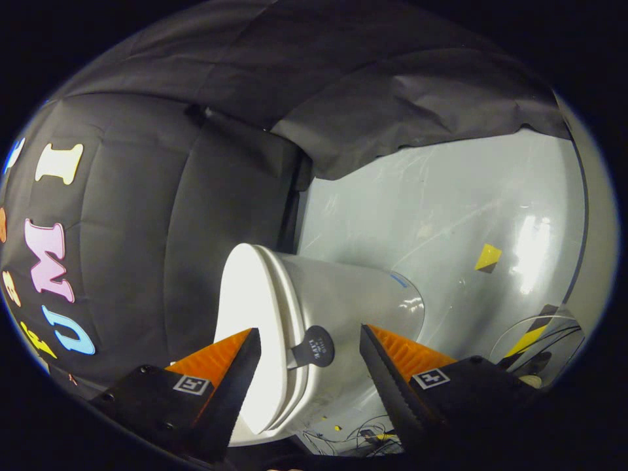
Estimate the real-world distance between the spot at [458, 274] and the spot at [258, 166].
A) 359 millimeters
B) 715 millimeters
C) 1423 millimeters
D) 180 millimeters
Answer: B)
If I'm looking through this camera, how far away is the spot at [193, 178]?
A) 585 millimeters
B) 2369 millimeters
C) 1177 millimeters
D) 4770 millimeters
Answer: A)
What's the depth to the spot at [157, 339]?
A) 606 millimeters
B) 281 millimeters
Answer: A)
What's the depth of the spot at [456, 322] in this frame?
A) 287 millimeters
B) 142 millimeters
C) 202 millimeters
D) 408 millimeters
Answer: A)
